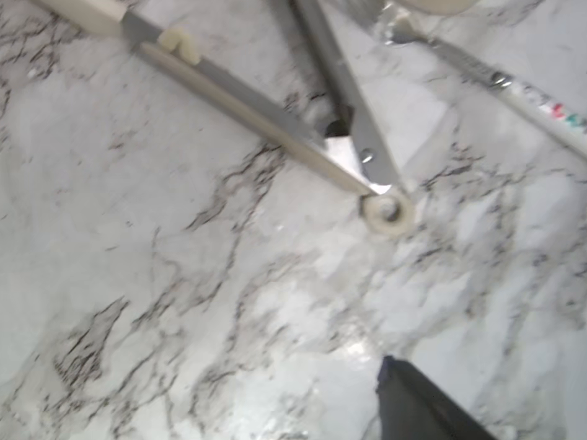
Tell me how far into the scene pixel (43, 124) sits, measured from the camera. about 0.169 m
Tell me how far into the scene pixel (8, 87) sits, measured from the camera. about 0.165 m
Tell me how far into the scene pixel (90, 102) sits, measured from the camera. about 0.177 m
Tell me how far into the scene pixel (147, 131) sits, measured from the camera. about 0.184 m
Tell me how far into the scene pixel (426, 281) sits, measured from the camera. about 0.221 m
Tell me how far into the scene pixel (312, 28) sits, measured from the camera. about 0.196 m
